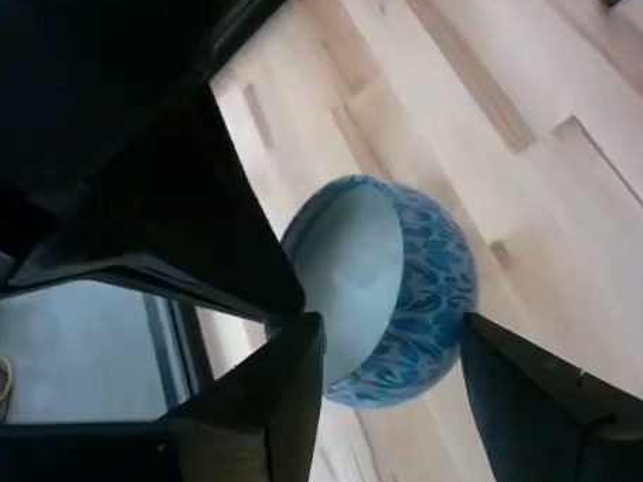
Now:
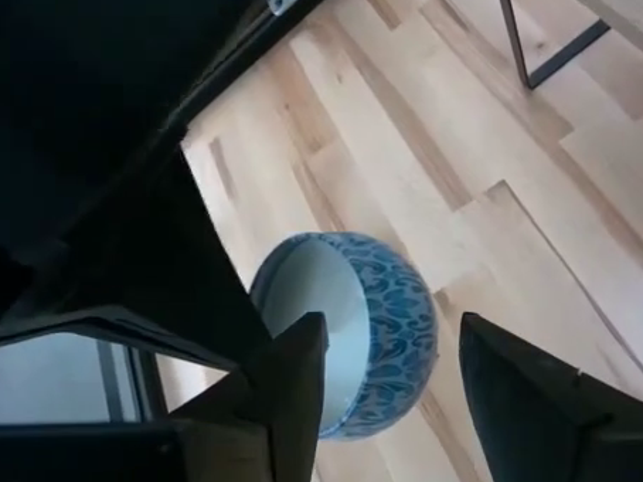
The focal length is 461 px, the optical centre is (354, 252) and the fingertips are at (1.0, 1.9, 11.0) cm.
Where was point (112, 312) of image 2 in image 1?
[139, 260]
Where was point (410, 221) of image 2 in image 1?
[463, 165]
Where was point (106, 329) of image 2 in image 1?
[134, 278]
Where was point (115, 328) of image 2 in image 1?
[142, 277]
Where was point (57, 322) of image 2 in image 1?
[81, 271]
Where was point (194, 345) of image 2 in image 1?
[225, 295]
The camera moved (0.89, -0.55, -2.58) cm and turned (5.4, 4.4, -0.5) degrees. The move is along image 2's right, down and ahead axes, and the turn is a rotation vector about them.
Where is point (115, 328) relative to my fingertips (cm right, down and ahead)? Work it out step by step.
In image 1: (142, 277)
Lens distortion: small
With the camera's turn undone = (142, 277) rotated by (-5.4, -4.4, 0.5) degrees = (95, 321)
Parallax in x = 95 - 115 = -20 px
Pixels from centre = 95 - 354 = -259 px
Depth = (focal length * move right - pixels from centre * move ahead) / parallax = (461 * 0.89 - (-259) * (-2.58)) / (-20) = (410.29 - 668.22) / (-20) = -257.93 / (-20) = 12.9 cm
Right of the camera = (x - centre x) * depth / focal length = (115 - 354) * 12.9 / 461 = -6.7 cm
Down from the camera = (y - centre y) * depth / focal length = (328 - 252) * 12.9 / 461 = 2.1 cm
From the fingertips = (right, down, depth) - fingertips = (-6.7, 2.1, 12.9) - (1.0, 1.9, 11.0) = (-7.7, 0.2, 1.9) cm
Between the fingers? no
